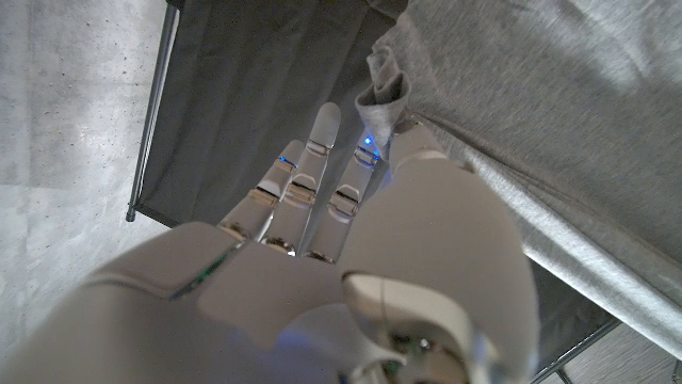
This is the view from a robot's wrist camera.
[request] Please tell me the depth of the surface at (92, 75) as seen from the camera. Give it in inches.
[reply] 20.5 inches.
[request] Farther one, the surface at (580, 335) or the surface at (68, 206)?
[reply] The surface at (580, 335).
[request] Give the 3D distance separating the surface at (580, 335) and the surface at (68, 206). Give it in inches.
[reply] 62.2 inches.
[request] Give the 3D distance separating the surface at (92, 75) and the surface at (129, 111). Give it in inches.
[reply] 5.4 inches.
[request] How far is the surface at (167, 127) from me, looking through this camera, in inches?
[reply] 24.5 inches.
